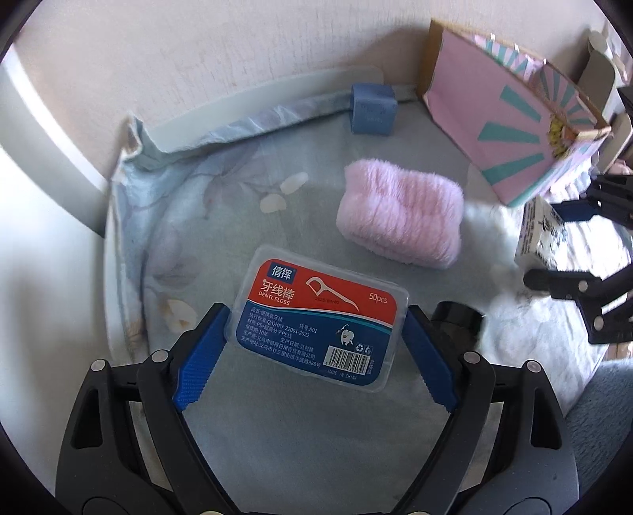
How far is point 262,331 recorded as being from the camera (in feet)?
0.332

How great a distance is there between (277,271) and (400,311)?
5.9 cm

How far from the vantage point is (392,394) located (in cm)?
13.5

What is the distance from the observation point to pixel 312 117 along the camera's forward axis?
0.753 ft

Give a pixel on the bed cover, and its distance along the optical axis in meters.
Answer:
(277, 416), 0.130 meters

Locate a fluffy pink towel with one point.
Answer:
[400, 218]

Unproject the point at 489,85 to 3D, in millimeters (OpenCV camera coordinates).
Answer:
(172, -169, 150)

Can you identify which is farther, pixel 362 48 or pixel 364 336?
pixel 362 48

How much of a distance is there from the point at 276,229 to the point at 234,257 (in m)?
0.039

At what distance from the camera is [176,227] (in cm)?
18.3

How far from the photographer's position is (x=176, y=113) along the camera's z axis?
0.183 meters

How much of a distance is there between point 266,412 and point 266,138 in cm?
24.1

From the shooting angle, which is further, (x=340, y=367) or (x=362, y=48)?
(x=362, y=48)

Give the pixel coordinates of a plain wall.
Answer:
(198,52)

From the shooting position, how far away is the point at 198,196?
19.7cm

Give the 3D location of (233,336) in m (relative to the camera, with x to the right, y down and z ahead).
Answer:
(-0.037, 0.036, 0.101)

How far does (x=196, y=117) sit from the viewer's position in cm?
19.7

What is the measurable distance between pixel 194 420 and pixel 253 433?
44 mm

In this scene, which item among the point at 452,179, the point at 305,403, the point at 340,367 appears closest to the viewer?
the point at 340,367

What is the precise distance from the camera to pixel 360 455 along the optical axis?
0.384 feet

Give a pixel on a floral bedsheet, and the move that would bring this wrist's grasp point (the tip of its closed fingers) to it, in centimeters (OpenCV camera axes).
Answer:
(190, 206), offset (-11.2, -7.8, 6.2)
